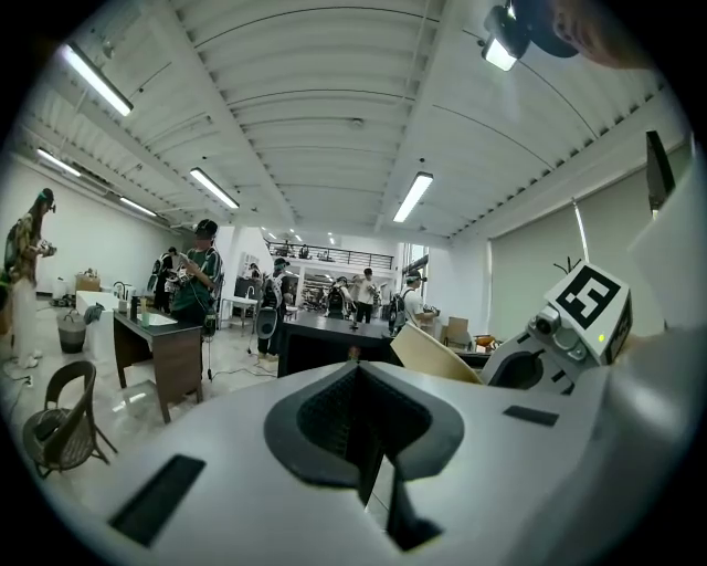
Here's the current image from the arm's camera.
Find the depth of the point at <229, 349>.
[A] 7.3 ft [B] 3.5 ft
A

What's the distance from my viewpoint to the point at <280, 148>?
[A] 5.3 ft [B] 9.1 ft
A

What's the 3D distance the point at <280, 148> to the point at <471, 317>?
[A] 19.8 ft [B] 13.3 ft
B

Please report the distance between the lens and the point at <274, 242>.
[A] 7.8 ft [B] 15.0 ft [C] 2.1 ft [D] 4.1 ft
B

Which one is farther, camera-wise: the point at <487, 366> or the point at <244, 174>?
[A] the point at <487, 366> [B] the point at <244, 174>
B

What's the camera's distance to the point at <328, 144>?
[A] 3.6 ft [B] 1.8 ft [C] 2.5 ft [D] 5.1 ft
D

